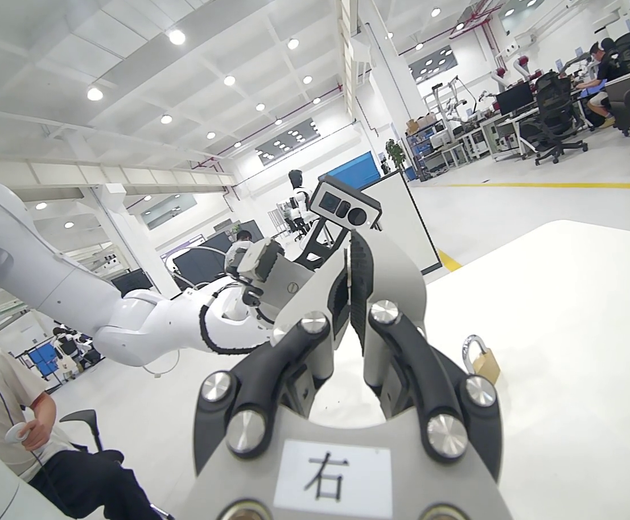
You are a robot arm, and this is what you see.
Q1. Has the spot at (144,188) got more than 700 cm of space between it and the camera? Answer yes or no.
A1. No.

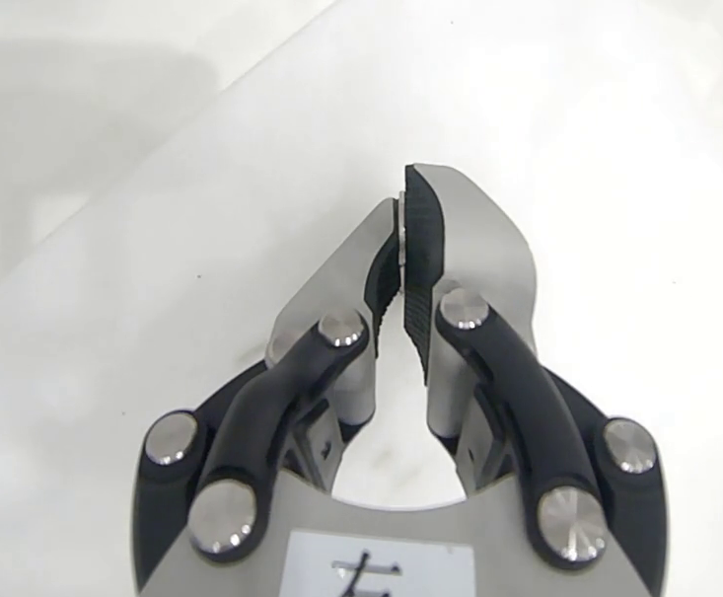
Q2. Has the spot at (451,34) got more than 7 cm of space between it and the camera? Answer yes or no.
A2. Yes.

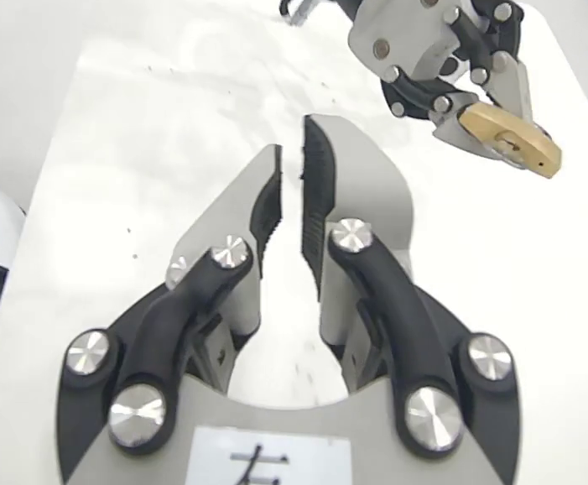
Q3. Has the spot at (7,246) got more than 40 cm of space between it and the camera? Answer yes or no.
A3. Yes.

